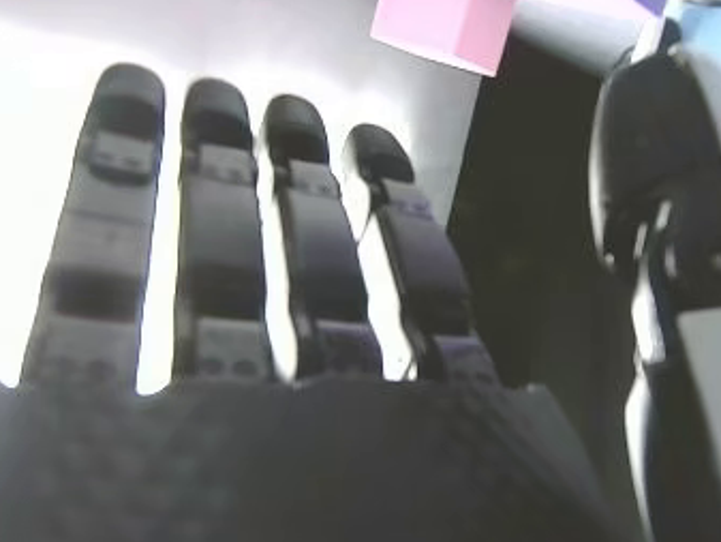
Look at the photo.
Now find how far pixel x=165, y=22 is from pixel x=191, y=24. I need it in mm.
Around 22 mm, point to point.

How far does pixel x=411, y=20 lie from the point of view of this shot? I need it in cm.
Maybe 46.1 cm.

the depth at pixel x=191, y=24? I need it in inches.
It's roughly 22.5 in from the lens.

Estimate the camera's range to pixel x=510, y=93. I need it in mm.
Depth: 1010 mm.

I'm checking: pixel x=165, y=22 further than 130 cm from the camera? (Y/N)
N

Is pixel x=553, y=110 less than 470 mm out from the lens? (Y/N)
N

